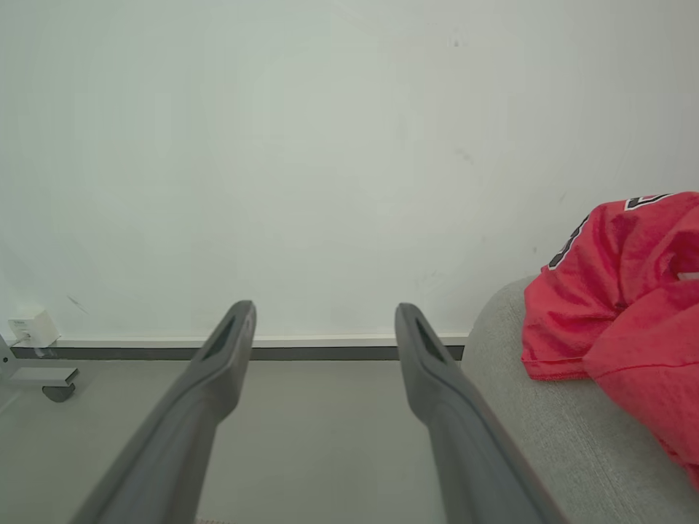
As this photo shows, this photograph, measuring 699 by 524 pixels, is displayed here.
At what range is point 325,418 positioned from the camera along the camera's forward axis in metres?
0.672

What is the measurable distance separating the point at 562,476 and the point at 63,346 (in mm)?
1083

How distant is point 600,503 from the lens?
0.707 ft

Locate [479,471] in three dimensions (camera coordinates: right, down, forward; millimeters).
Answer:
(23, 37, 61)

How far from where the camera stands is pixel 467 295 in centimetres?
71.3

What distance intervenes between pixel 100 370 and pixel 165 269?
36.7 centimetres

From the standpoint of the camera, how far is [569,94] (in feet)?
1.811

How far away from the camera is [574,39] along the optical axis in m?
0.522

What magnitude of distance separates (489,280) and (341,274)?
28.5 cm

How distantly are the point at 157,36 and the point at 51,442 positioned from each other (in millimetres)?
797

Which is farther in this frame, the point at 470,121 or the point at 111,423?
the point at 111,423

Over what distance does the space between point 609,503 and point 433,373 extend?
0.755 ft

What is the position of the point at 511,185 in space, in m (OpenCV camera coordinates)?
(0.267, -0.126, 0.617)

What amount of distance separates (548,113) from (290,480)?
71.0 centimetres

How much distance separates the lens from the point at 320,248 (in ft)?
2.288

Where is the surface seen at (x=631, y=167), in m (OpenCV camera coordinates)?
(0.445, -0.150, 0.586)

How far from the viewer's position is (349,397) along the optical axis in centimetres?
71.6

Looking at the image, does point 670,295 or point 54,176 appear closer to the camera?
point 670,295

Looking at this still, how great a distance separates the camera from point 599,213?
0.326 meters

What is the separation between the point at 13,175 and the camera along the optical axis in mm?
685

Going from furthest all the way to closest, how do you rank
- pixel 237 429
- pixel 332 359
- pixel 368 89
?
pixel 332 359 > pixel 237 429 > pixel 368 89

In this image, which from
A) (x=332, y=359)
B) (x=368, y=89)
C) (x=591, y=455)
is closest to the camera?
(x=591, y=455)
